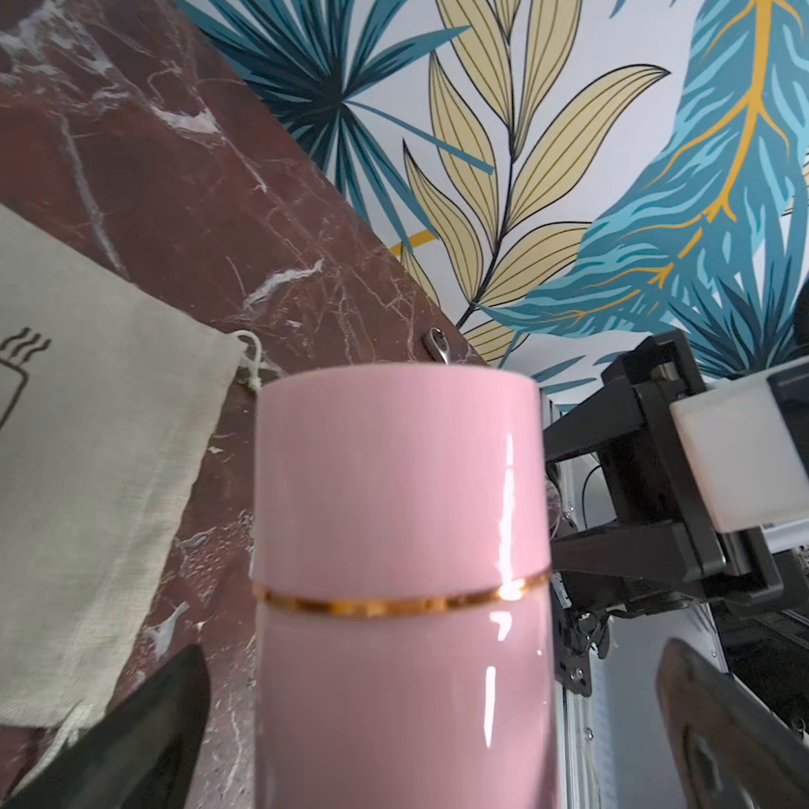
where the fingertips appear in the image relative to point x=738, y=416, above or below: Below
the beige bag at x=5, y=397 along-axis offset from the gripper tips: 13 centimeters
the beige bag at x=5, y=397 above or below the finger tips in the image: Above
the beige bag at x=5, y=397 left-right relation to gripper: Left
